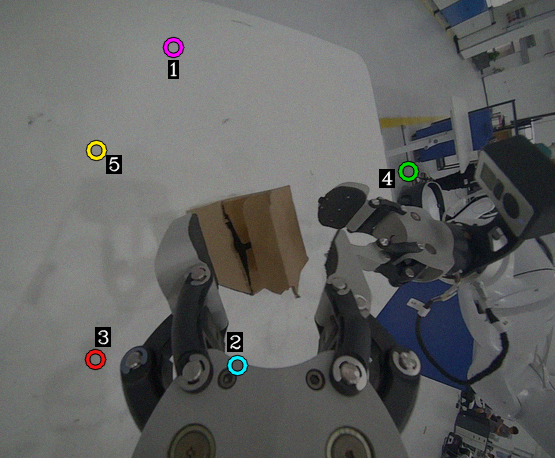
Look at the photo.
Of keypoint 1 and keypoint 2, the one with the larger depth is keypoint 1.
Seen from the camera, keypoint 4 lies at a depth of 2.466m.
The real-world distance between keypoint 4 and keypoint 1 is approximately 2.930m.
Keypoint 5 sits 0.173m from the camera.
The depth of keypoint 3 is 0.171m.
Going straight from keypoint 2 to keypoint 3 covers 0.195m.
